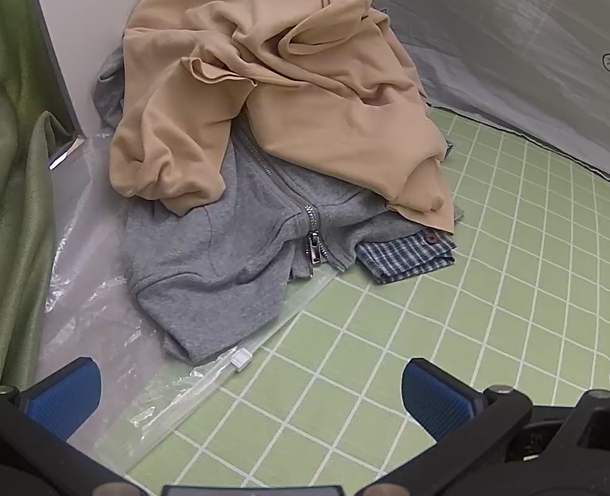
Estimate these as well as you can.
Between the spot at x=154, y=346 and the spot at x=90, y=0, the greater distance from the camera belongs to the spot at x=90, y=0.
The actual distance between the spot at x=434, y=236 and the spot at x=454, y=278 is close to 1.9 in.
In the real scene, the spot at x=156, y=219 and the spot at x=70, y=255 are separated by 3.6 in, point to point.
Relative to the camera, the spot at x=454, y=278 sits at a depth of 16.3 in.
